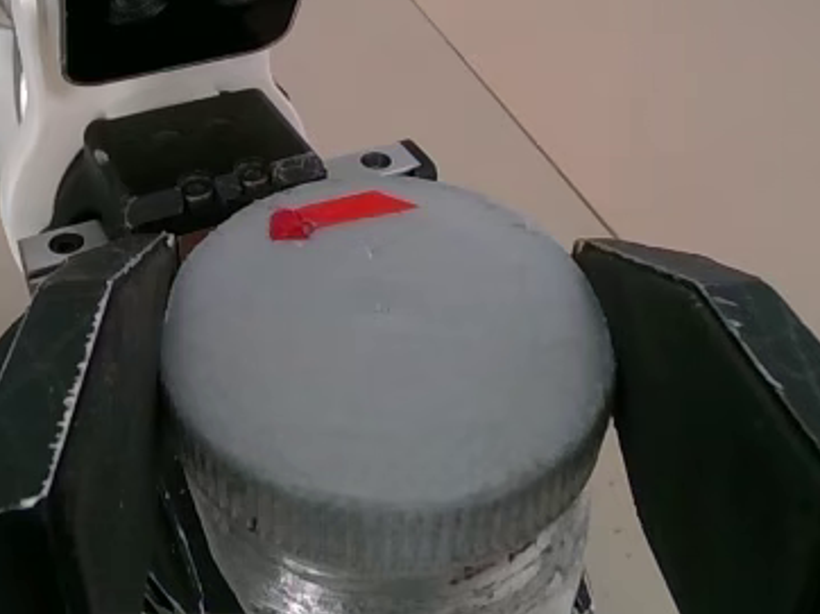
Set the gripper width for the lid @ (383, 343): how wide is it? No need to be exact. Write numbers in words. Two inches
